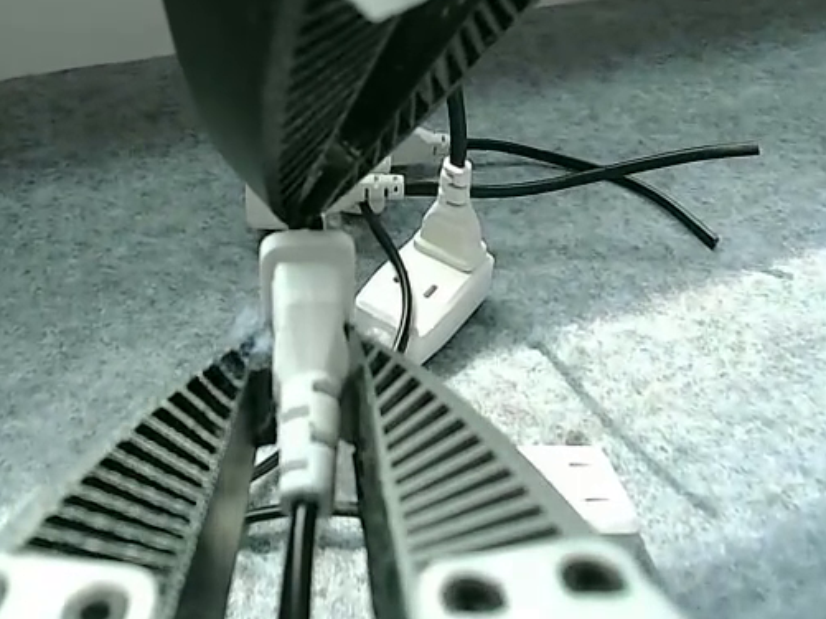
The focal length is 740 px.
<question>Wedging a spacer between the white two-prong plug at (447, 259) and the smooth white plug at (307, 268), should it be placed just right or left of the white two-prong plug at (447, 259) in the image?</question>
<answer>Left</answer>
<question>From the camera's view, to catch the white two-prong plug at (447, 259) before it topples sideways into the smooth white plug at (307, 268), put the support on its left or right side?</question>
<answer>Left</answer>
